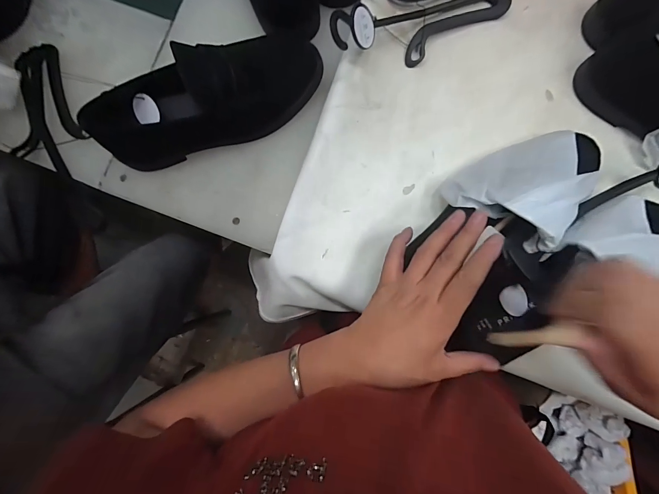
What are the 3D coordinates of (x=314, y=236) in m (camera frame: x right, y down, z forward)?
(-0.018, -0.013, 0.381)

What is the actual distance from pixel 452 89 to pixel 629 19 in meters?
0.185

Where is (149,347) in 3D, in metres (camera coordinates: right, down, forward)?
(-0.296, 0.166, 0.525)

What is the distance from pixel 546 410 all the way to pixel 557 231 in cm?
76.3

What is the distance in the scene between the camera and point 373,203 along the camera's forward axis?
38.9cm

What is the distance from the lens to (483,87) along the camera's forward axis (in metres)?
0.404

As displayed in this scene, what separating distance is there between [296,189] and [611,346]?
1.016ft

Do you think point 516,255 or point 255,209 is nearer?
point 516,255

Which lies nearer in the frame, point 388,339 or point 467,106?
point 388,339

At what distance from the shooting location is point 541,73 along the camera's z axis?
40.4cm

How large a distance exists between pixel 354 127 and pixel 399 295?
0.220 meters

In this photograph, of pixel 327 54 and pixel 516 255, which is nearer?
pixel 516 255

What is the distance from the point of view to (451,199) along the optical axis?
0.340 meters

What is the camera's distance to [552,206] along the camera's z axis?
0.981 ft

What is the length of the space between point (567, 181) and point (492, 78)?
0.174 m

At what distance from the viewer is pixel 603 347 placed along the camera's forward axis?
0.587ft

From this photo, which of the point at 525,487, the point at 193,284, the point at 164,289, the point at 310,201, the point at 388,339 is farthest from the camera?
the point at 193,284

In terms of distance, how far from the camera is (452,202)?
33.9 centimetres

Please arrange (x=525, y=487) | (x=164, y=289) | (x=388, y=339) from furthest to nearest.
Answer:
(x=164, y=289)
(x=388, y=339)
(x=525, y=487)

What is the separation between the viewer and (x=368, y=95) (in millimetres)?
395

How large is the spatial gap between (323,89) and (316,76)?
0.016 m

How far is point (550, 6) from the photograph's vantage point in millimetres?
407

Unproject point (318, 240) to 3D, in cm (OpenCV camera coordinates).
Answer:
(-1.4, -0.8, 38.2)
